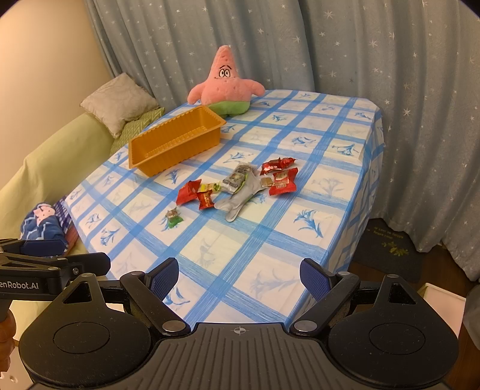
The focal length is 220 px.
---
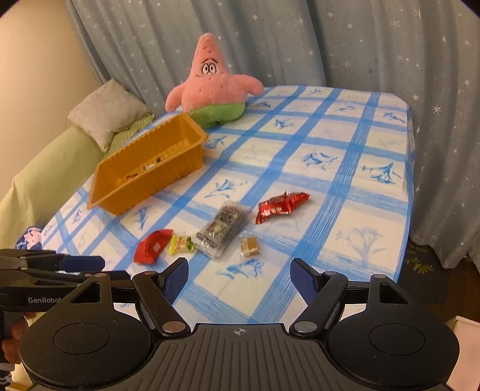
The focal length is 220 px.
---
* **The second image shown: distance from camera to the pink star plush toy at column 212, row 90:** 0.471 metres
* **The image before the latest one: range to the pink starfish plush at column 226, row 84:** 0.627 metres
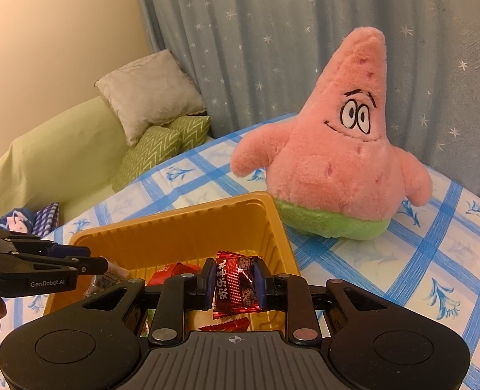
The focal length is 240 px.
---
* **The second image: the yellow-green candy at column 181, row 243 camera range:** 0.303 metres
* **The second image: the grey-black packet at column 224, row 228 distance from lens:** 0.288 metres
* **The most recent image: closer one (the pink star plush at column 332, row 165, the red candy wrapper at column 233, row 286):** the red candy wrapper
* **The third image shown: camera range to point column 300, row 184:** 0.231 metres
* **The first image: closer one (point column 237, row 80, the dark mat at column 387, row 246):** point column 237, row 80
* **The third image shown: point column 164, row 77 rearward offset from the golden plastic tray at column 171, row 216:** 0.774 metres
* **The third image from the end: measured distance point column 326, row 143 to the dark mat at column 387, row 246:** 0.879 metres
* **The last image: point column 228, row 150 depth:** 0.513 metres
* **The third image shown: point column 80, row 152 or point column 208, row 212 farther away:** point column 80, row 152
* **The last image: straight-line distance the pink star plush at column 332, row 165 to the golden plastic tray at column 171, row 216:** 0.181 metres
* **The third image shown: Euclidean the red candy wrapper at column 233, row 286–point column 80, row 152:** 1.204 metres
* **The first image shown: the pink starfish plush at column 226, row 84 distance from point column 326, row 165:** 0.412 metres
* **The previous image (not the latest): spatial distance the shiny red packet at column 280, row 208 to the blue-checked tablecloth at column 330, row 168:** 0.115 metres
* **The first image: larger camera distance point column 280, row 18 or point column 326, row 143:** point column 280, row 18
